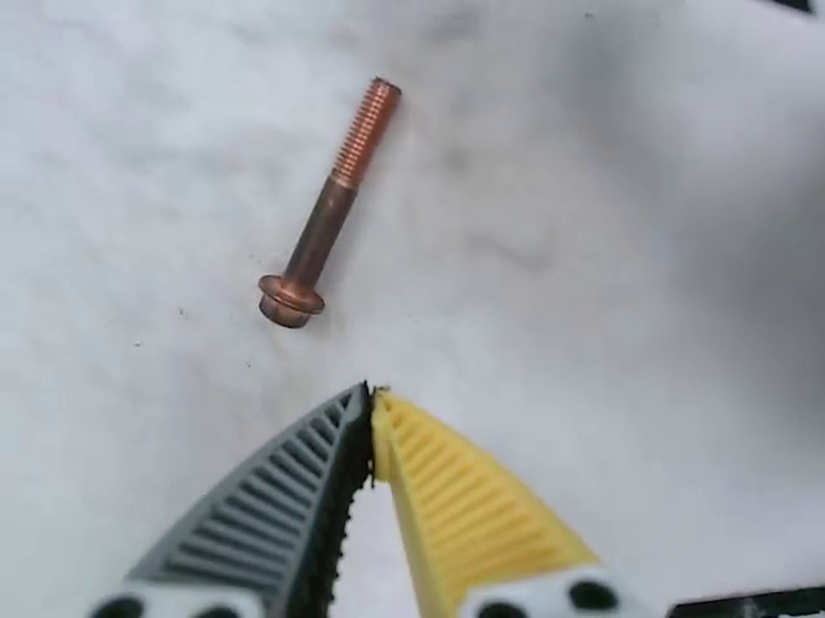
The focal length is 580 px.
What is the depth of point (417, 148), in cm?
17.1
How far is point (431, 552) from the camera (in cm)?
9.0
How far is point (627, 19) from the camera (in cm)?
15.4
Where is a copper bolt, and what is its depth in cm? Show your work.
Position in the image: (324, 213)
Opposite edges: (275, 322), (398, 104)
Span in pixels = sqrt((398 - 275)^2 + (322 - 104)^2) = 250 px
Physical span: about 7.5 cm
Distance from the camera = focal length * physical span / span in pixels = 580 * 7.5 / 250 = 17.4 cm
